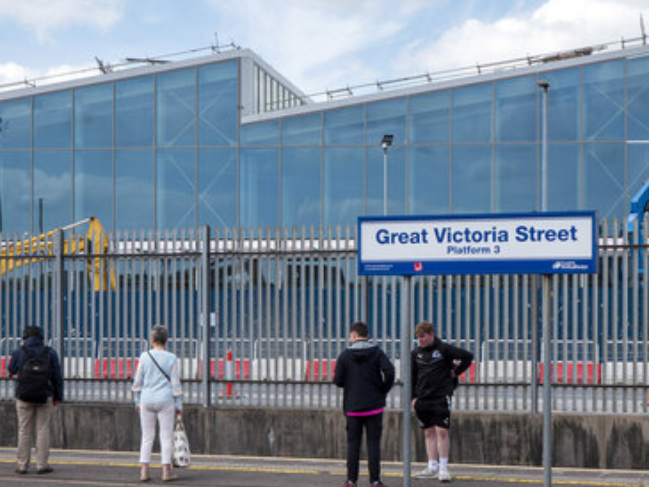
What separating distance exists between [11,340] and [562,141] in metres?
23.8

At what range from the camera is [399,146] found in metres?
36.9

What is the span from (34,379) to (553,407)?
226 inches

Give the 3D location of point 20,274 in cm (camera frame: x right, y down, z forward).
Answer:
(-404, 42, 1532)

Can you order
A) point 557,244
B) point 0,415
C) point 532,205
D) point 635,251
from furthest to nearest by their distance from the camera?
point 532,205 > point 0,415 > point 635,251 > point 557,244

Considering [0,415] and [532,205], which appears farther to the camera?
[532,205]

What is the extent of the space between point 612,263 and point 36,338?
6.37 m

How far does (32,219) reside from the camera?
3909cm

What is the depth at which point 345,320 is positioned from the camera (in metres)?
13.6

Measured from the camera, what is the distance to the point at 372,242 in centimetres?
1096

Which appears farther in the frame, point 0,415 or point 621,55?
point 621,55

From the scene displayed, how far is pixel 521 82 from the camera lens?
36.0 meters

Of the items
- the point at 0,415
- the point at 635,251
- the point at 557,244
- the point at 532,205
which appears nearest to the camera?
the point at 557,244

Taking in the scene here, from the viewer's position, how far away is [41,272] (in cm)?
1512

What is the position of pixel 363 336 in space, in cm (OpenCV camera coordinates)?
(38, 90, 1101)

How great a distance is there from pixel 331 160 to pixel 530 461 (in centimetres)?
2519

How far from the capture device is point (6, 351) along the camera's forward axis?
605 inches

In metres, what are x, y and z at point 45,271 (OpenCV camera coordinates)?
(-3.65, 0.36, 15.09)

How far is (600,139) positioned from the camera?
117 ft

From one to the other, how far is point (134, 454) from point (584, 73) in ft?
82.8

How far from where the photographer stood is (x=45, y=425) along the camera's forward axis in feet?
40.5

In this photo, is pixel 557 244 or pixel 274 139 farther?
pixel 274 139

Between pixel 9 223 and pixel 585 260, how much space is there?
32.3 m
